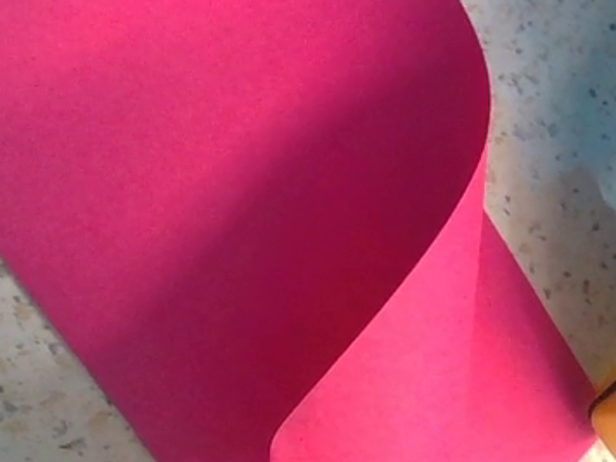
[request] How far apart, point to point, are the spot at column 402, row 189 and the spot at column 263, row 123? Use centimetres.
[reply] 4
[request] Please tell me the depth of the spot at column 263, row 123 as seen from the camera. Use centimetres.
[reply] 14
[request] What's the distance from my viewpoint to the spot at column 535, row 80? Use centimetres.
[reply] 18
[request] Give me the depth of the spot at column 374, row 253. Use centimetres.
[reply] 15
[request] I need to know if the spot at column 402, row 189 is closer than 10 centimeters to the camera.
[reply] no
[request] Please tell me the depth of the spot at column 556, row 301 as seen from the camera. Use centimetres.
[reply] 17
